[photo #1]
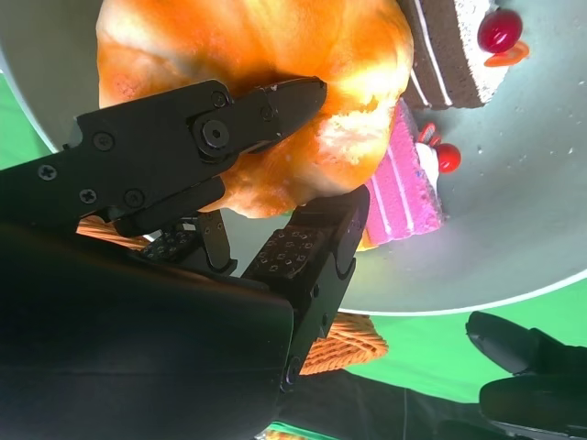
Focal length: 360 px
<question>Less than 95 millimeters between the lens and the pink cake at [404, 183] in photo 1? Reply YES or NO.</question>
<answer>NO</answer>
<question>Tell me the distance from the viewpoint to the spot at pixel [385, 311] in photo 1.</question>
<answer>186 millimeters</answer>
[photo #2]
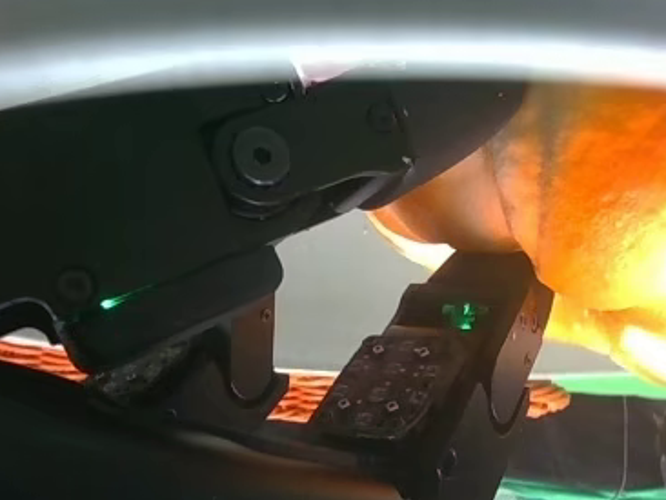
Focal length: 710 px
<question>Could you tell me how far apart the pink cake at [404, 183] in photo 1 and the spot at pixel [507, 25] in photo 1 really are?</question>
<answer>75 millimeters</answer>
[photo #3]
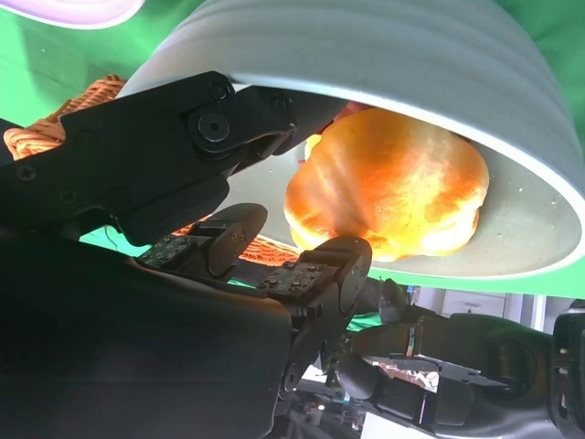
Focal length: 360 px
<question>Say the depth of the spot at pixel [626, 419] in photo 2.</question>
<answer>957 millimeters</answer>
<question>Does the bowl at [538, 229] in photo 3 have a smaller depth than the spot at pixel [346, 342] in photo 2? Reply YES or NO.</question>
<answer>YES</answer>
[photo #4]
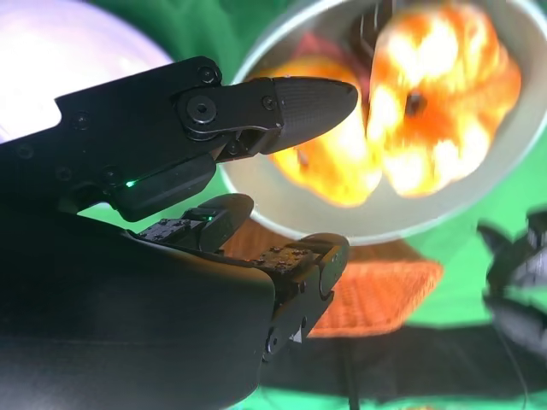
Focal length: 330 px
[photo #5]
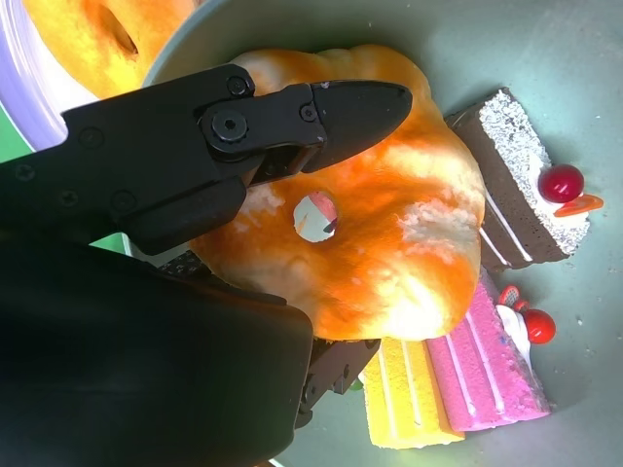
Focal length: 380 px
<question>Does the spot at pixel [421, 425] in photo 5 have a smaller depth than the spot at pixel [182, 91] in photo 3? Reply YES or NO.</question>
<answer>NO</answer>
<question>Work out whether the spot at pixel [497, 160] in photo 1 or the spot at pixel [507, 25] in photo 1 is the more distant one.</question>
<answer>the spot at pixel [497, 160] in photo 1</answer>
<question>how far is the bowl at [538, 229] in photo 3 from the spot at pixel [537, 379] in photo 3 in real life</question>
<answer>110 millimeters</answer>
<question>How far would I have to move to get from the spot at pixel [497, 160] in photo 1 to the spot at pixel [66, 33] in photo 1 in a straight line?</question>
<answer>181 millimeters</answer>
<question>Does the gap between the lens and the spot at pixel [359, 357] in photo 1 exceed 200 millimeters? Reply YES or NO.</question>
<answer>YES</answer>
